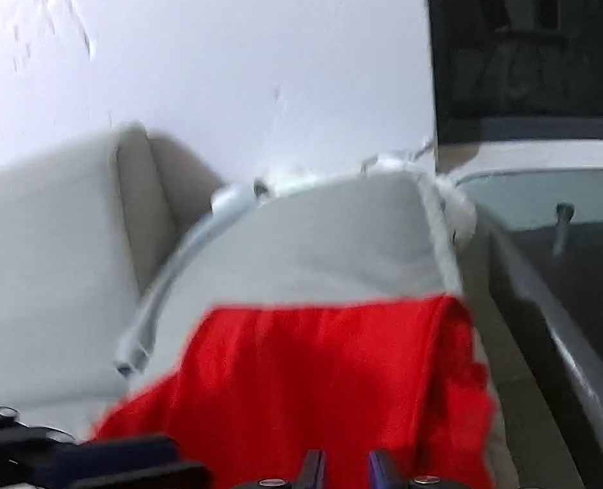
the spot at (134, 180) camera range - 0.483 m.
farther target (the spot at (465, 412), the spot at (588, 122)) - The spot at (588, 122).
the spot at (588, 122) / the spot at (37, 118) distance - 0.775 m.
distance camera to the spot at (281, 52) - 0.507 m.
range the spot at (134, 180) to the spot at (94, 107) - 0.124 m.
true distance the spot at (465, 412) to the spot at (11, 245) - 0.475 m.
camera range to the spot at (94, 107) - 0.518 m.
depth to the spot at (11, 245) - 0.460 m.
